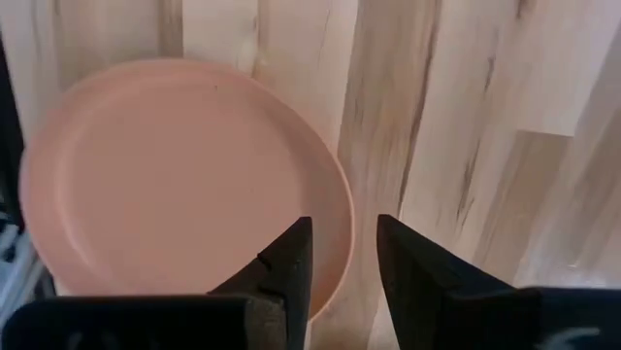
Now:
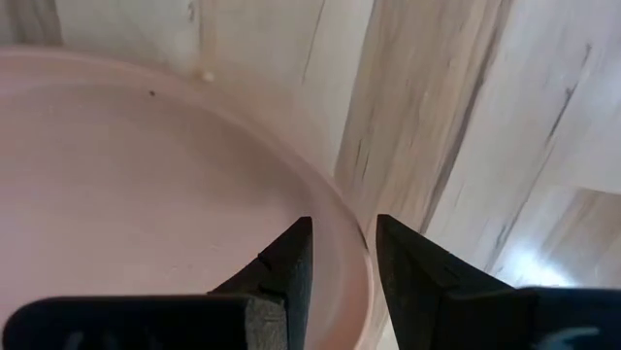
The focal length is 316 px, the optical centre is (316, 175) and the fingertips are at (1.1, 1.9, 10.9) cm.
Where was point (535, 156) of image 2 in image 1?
[478, 107]
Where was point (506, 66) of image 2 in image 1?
[445, 44]
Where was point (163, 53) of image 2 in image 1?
[235, 55]
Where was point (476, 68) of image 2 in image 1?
[426, 49]
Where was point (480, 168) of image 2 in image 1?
[441, 120]
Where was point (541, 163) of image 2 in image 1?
[485, 113]
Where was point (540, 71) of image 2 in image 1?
[468, 47]
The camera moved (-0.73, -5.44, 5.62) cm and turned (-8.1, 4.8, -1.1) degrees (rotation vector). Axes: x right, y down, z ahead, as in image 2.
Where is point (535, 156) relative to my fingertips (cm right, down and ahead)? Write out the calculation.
Match in image 1: (478, 107)
Lens distortion: small
With the camera's turn undone = (478, 107) rotated by (8.1, -4.8, 1.1) degrees = (453, 65)
Shift in y = 65 - 156 = -91 px
Pixels from centre = 65 - 175 = -110 px
Depth = (focal length * move down - pixels from centre * move ahead) / shift = (316 * (-5.44) - (-110) * 5.62) / (-91) = (-1719.04 - (-618.2)) / (-91) = -1100.84 / (-91) = 12.1 cm
Right of the camera = (x - centre x) * depth / focal length = (535 - 316) * 12.1 / 316 = 8.4 cm
Down from the camera = (y - centre y) * depth / focal length = (156 - 175) * 12.1 / 316 = -0.7 cm
Offset = (right, down, depth) - fingertips = (8.4, -0.7, 12.1) - (1.1, 1.9, 10.9) = (7.3, -2.6, 1.2) cm
If I closed now, would that point be between the fingertips? no
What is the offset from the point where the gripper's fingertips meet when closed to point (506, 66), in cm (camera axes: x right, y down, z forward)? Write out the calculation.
Match in image 1: (445, 44)
Lens distortion: small
With the camera's turn undone = (445, 44) rotated by (8.1, -4.8, 1.1) degrees = (426, -4)
Shift in x = 426 - 506 = -80 px
Pixels from centre = 426 - 316 = 110 px
Depth = (focal length * move right - pixels from centre * move ahead) / shift = (316 * (-0.73) - 110 * 5.62) / (-80) = (-230.68 - 618.2) / (-80) = -848.88 / (-80) = 10.6 cm
Right of the camera = (x - centre x) * depth / focal length = (506 - 316) * 10.6 / 316 = 6.4 cm
Down from the camera = (y - centre y) * depth / focal length = (66 - 175) * 10.6 / 316 = -3.7 cm
Offset = (right, down, depth) - fingertips = (6.4, -3.7, 10.6) - (1.1, 1.9, 10.9) = (5.3, -5.6, -0.3) cm
If I closed now, would that point be between the fingertips? no
